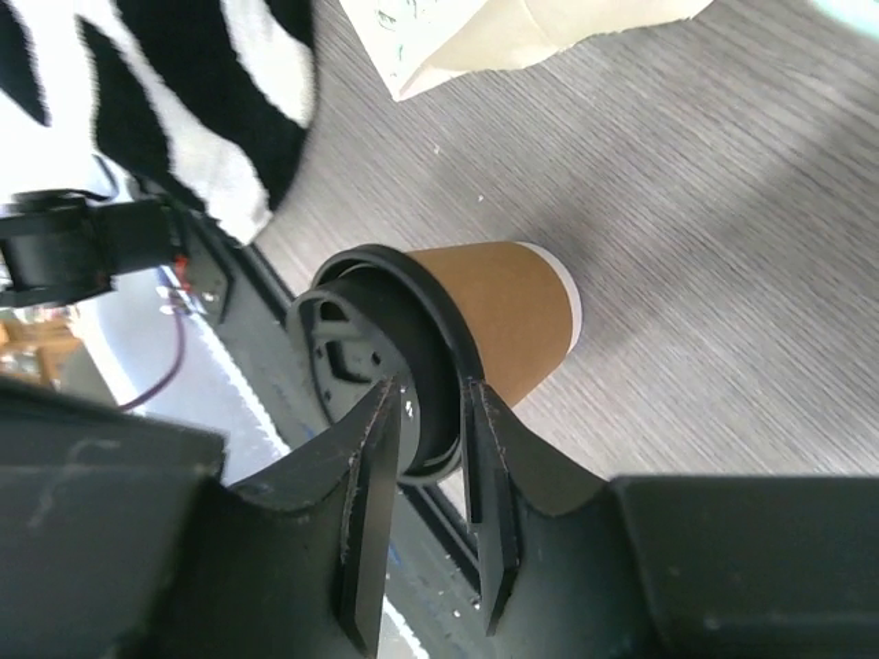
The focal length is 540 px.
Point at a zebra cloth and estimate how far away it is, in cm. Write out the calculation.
Location: (194, 92)
Edges: (36, 122), (311, 122)
Apparent size = 311 - 36 = 275 px
Physical size ~ 16.2 cm
Depth = focal length * physical size / apparent size = 540 * 16.2 / 275 = 31.8 cm
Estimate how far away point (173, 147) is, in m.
0.309
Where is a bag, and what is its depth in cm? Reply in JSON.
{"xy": [422, 44], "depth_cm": 12.3}
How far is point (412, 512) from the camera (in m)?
0.380
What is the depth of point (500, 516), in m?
0.070
